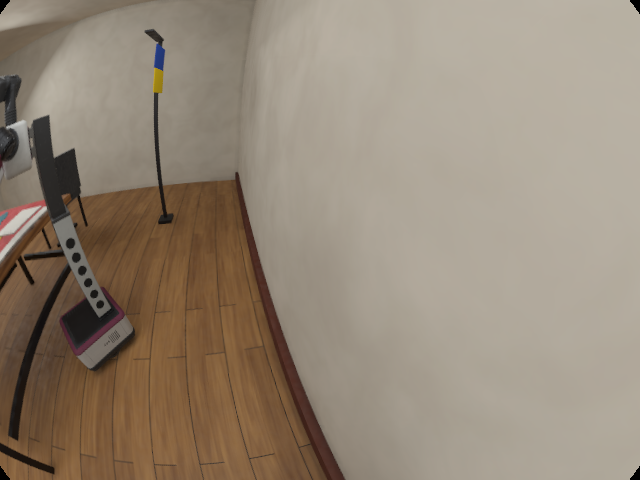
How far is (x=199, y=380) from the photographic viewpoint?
3.273 feet

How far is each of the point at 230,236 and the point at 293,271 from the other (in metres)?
1.525

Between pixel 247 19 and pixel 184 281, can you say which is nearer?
pixel 184 281

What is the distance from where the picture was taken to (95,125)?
2.092 m

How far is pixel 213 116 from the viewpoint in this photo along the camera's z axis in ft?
9.524

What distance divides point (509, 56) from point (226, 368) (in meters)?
1.497

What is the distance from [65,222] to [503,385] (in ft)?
4.683

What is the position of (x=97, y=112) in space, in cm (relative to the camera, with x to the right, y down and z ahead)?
(-330.8, -189.5, 200.8)

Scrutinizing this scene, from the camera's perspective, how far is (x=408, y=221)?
31.6cm

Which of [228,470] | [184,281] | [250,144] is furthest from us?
[250,144]

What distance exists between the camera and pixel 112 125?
88.48 inches

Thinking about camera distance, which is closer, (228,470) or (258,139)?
(228,470)

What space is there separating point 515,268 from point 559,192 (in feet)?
0.279

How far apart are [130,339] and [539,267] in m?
1.719

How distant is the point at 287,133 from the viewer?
0.824 meters

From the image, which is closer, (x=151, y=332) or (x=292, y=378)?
(x=292, y=378)

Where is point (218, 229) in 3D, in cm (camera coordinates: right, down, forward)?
(-104.4, -10.8, 227.5)

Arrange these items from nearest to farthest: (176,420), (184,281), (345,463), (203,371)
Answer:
(345,463) → (176,420) → (203,371) → (184,281)

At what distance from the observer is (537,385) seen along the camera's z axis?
5.14 inches

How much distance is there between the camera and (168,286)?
151.2 cm

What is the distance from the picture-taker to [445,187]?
0.248 metres

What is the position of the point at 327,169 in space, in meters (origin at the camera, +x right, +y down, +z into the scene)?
(0.018, -0.166, 0.541)

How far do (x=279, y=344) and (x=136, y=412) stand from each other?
0.916 meters
